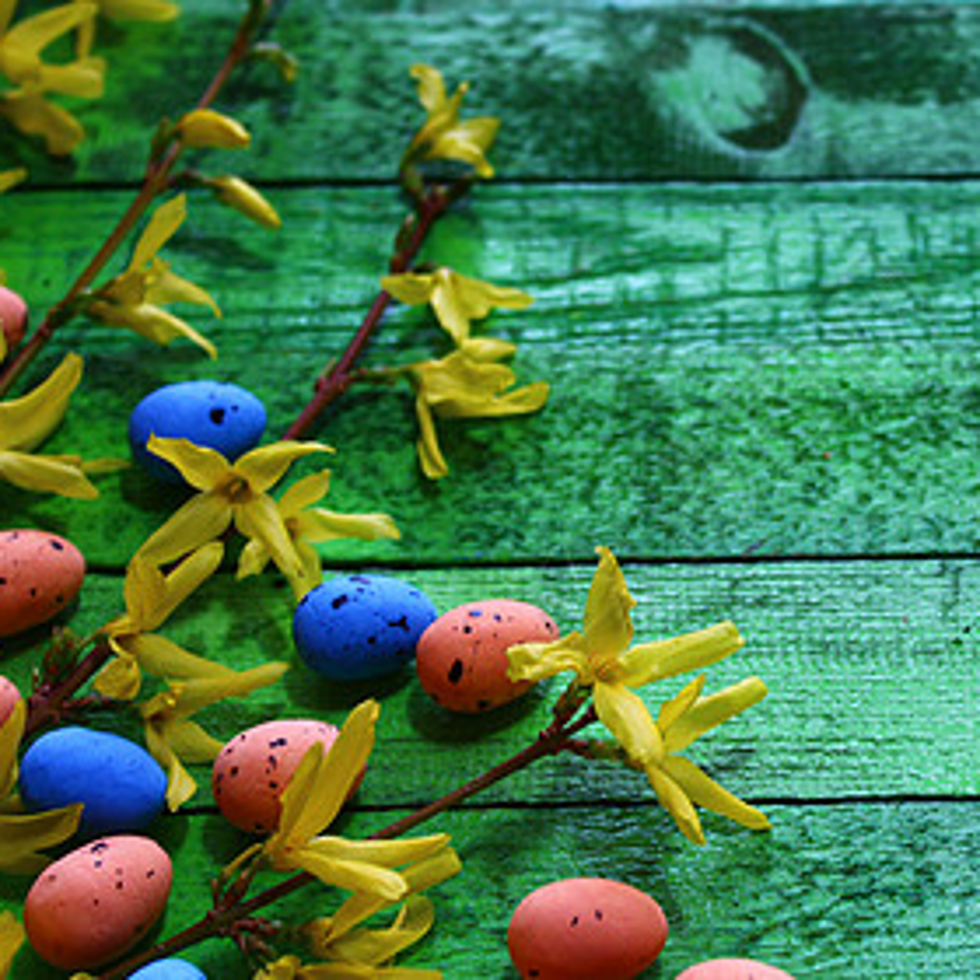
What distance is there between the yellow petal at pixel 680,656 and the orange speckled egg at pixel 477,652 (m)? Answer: 0.048
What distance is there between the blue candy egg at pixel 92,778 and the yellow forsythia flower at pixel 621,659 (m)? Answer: 0.101
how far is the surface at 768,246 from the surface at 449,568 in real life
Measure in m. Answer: 0.108
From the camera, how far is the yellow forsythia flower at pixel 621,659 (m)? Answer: 0.407
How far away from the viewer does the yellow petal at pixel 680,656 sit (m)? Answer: 0.406
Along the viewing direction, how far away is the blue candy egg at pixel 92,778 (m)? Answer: 0.415
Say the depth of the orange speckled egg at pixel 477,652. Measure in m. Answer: 0.433
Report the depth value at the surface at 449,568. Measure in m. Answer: 0.466
